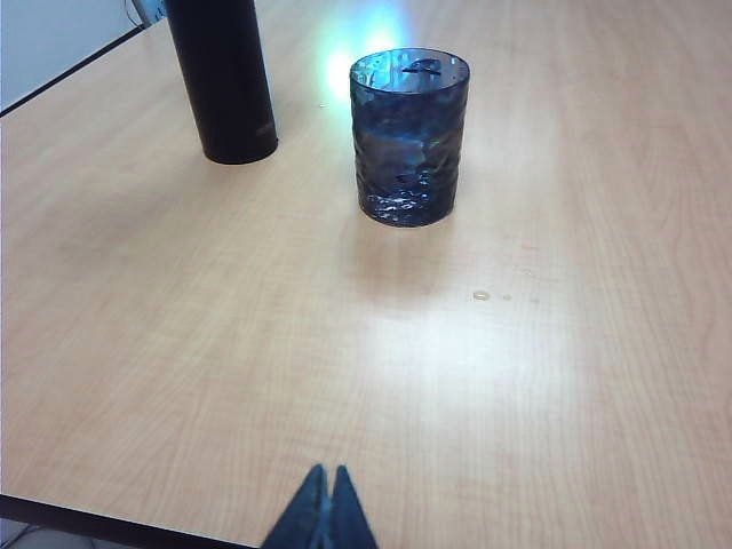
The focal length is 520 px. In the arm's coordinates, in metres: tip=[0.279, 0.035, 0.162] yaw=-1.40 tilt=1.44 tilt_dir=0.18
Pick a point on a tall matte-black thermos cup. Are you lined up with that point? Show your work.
Tall matte-black thermos cup: pixel (214, 33)
Spot straight below the gripper: below the picture
Gap right in the picture ~ -0.111 m
Gap up in the picture ~ 0.346 m
Picture right, in the arm's axes = (cos(yaw), sin(yaw)) = (cos(-1.40), sin(-1.40)) = (0.170, -0.985)
Picture up, in the arm's axes = (-sin(yaw), cos(yaw)) = (0.985, 0.170)
Move = gap right * picture right + gap up * picture up = -0.111 * (0.170, -0.985) + 0.346 * (0.985, 0.170) = (0.322, 0.168) m
Target = tip + move = (0.279, 0.035) + (0.322, 0.168) = (0.601, 0.203) m
Distance to move = sqrt(0.322**2 + 0.168**2) = 0.363 m
Lined up (within 0.02 m)? 0.363 >= 0.02, so no
